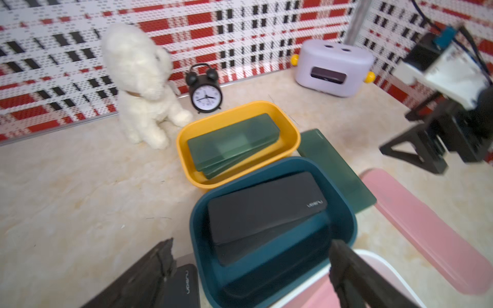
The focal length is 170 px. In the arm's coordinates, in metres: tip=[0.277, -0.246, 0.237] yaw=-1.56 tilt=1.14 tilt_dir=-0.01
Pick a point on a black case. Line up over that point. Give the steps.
Black case: pixel (252, 210)
Going straight down, the gripper lands at: (244, 281)
Gap right in the image ≈ 0.011 m
Gap up in the image ≈ 0.085 m
Image right, in the arm's axes = (cos(yaw), sin(yaw)) = (cos(-1.56), sin(-1.56)) = (0.011, -1.000)
Image up, in the arm's axes = (-sin(yaw), cos(yaw)) = (1.000, 0.011)
Move = gap right × image right + gap up × image up = 0.011 × (0.011, -1.000) + 0.085 × (1.000, 0.011) = (0.085, -0.010) m
Goal = tip + move = (0.277, -0.246) + (0.085, -0.010) = (0.362, -0.256) m
Distance to move = √(0.085² + (-0.010)²) = 0.086 m
Lined up to begin with (within 0.02 m)? 0.086 ≥ 0.02, so no
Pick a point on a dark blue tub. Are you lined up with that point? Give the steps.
Dark blue tub: pixel (250, 284)
Going straight down, the gripper lands at: (244, 281)
Gap right in the image ≈ 0.009 m
Gap up in the image ≈ -0.003 m
Image right, in the arm's axes = (cos(yaw), sin(yaw)) = (cos(-1.56), sin(-1.56)) = (0.011, -1.000)
Image up, in the arm's axes = (-sin(yaw), cos(yaw)) = (1.000, 0.011)
Move = gap right × image right + gap up × image up = 0.009 × (0.011, -1.000) + (-0.003) × (1.000, 0.011) = (-0.003, -0.009) m
Goal = tip + move = (0.277, -0.246) + (-0.003, -0.009) = (0.274, -0.255) m
Distance to move = √((-0.003)² + (-0.009)²) = 0.009 m
Lined up (within 0.02 m)? 0.009 < 0.02, so yes
